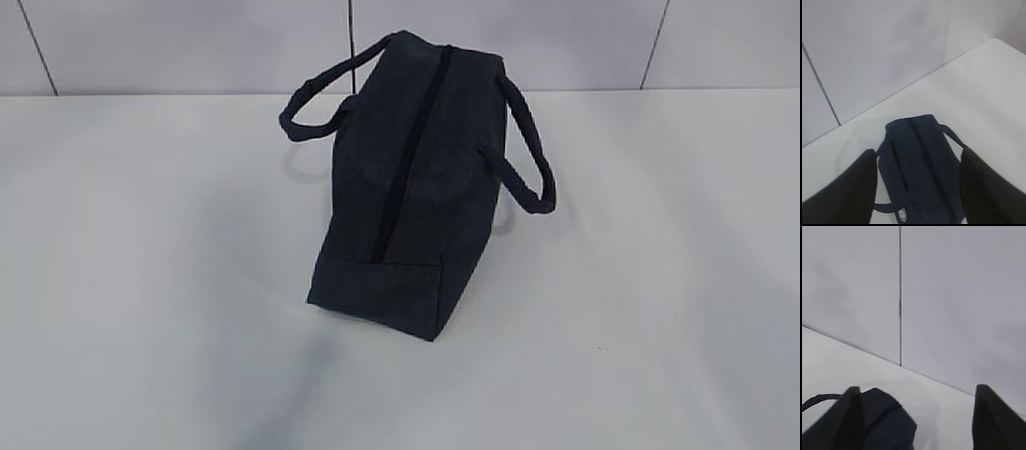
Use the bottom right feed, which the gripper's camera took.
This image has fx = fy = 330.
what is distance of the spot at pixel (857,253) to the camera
64.7 cm
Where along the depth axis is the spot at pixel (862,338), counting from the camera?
83.5 cm
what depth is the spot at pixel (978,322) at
61.4 cm
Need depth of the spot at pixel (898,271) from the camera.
62.5 cm
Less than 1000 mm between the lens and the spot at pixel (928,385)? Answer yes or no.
yes
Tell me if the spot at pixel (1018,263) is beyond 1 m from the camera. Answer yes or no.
no
